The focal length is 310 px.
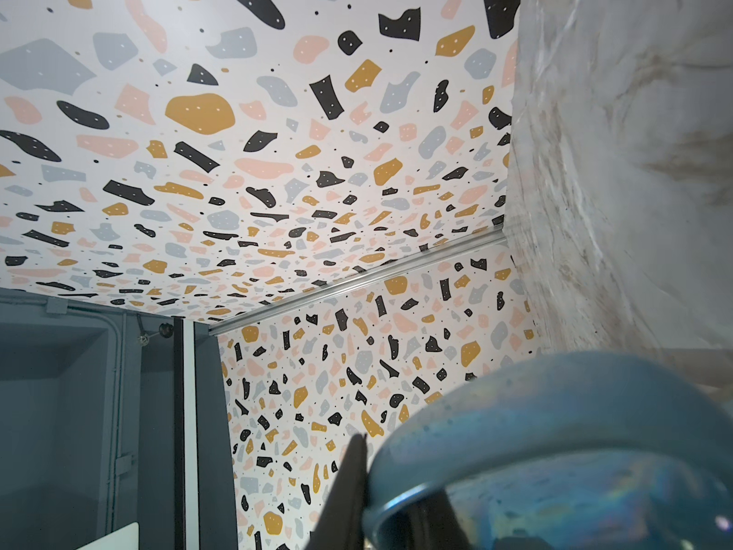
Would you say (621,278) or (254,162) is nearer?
(621,278)

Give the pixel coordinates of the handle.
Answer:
(548,429)

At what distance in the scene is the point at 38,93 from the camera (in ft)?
1.002

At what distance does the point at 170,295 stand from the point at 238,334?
0.280 m

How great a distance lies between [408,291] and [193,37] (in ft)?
2.187

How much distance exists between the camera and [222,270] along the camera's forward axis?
0.714 meters

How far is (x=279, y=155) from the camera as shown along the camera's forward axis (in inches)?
16.59

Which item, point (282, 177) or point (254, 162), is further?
point (282, 177)

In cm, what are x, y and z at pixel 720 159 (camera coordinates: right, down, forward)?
(13.0, -4.0, 10.4)

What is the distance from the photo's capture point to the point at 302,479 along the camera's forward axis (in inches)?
34.58

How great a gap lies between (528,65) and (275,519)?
1104 mm

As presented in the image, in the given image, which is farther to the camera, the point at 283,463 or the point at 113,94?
the point at 283,463

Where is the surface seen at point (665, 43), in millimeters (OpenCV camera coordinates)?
(119, -86, 114)

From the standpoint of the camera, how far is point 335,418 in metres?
0.867

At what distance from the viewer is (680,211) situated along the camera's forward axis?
0.131 m

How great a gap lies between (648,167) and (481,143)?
0.349 meters

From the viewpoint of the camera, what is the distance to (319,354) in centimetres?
91.8

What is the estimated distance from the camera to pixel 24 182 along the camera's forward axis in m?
0.404
